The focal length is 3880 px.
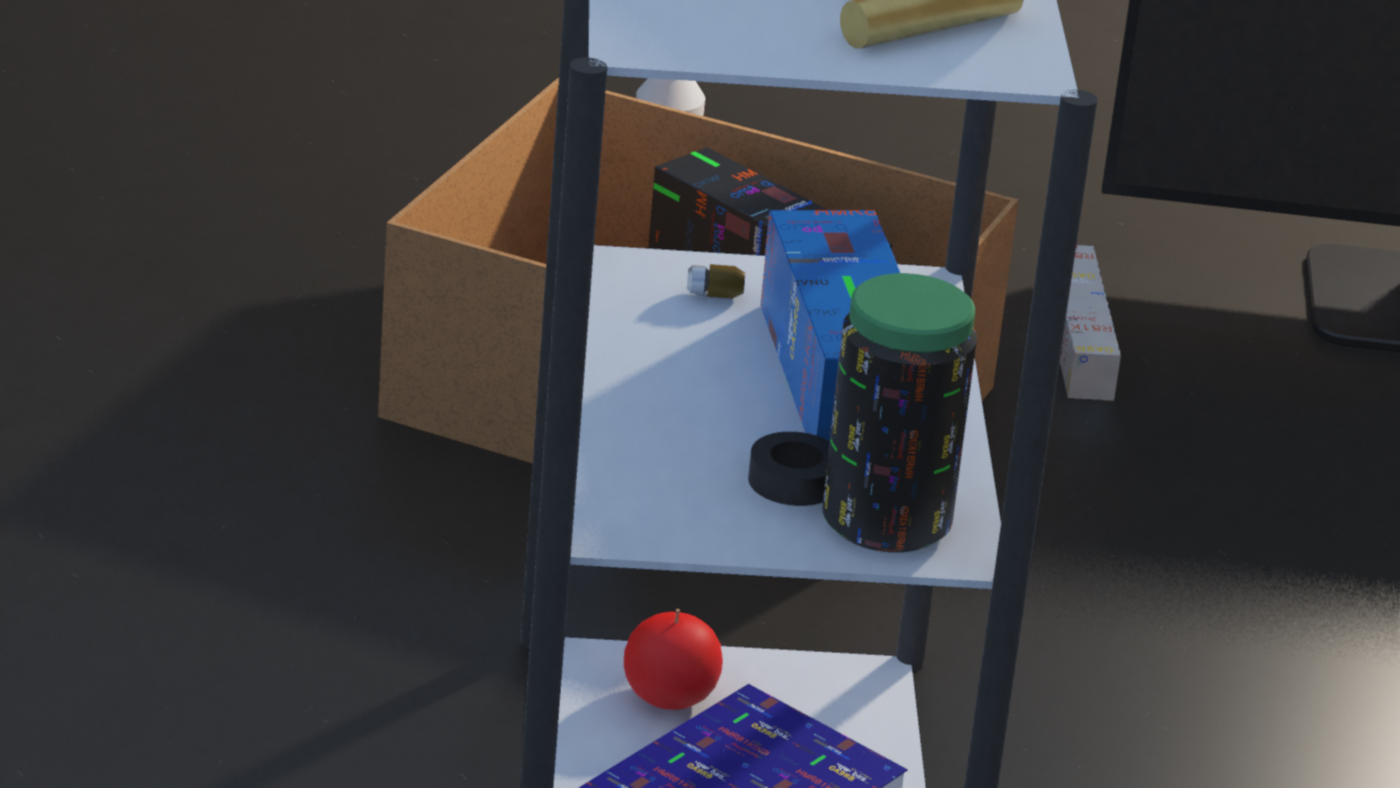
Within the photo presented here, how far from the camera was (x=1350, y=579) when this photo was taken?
2913mm

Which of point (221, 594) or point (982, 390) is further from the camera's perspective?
point (982, 390)

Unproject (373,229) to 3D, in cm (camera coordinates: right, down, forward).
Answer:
(-27.5, -13.9, 327.3)

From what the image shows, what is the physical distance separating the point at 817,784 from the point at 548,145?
781 millimetres

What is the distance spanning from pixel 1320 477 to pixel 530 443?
62.2 cm

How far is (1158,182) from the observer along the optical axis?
3260 mm

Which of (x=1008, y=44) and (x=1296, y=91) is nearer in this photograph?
(x=1008, y=44)

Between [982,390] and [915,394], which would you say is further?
[982,390]

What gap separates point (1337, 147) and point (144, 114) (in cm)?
104.1

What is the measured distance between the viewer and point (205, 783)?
2575 mm

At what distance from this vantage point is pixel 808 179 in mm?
3104

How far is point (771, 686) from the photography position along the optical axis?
8.918 ft

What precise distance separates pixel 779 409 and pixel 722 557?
181 mm

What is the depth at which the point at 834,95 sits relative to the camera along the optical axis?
357.4cm

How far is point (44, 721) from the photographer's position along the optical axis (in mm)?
2621

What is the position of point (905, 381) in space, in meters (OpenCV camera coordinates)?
(0.118, -0.007, 2.224)

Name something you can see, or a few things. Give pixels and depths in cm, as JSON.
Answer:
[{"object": "plug", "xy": [716, 281], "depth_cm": 253.1}]

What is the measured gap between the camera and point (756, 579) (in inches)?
112.07
